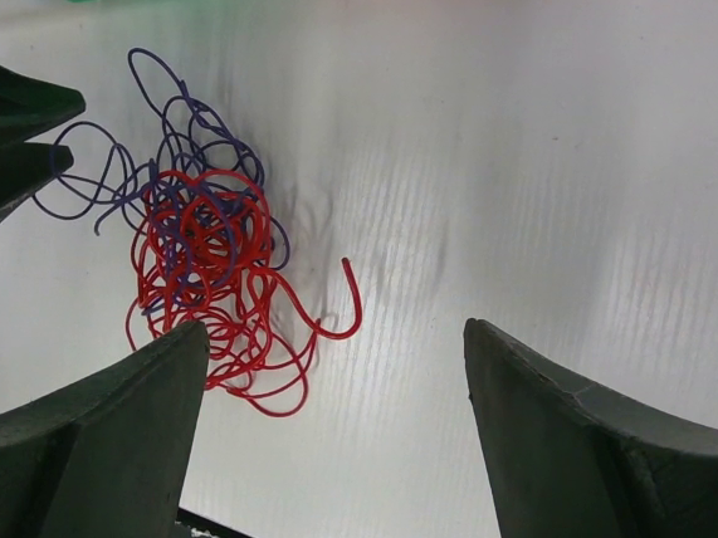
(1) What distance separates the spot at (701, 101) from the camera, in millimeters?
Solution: 211 mm
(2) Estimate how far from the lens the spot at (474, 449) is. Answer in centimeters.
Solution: 25.8 cm
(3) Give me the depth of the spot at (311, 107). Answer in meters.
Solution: 0.268 m
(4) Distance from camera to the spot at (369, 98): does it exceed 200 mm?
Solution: Yes
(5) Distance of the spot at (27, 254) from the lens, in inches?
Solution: 13.9 in
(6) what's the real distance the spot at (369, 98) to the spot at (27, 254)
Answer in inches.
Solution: 10.1 in
